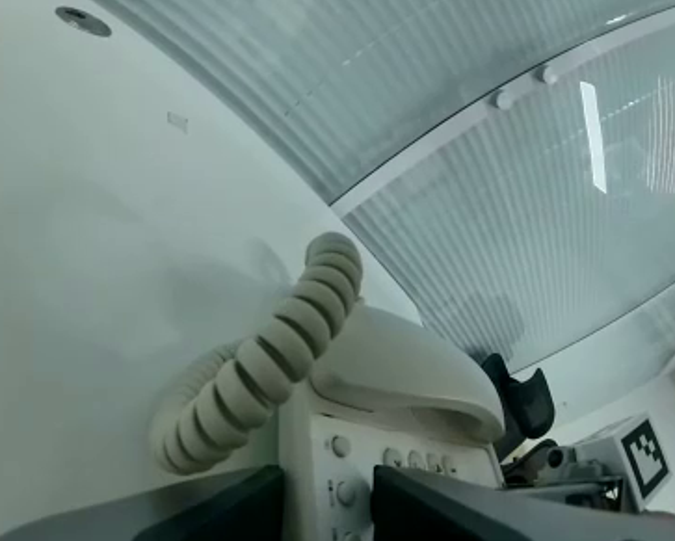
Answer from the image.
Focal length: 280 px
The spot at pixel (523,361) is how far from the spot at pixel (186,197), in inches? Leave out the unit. 48
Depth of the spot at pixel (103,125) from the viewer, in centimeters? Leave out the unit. 16
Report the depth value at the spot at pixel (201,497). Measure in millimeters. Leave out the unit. 53
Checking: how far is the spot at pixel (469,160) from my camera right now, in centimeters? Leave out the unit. 49
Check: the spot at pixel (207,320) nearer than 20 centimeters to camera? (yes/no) Yes.
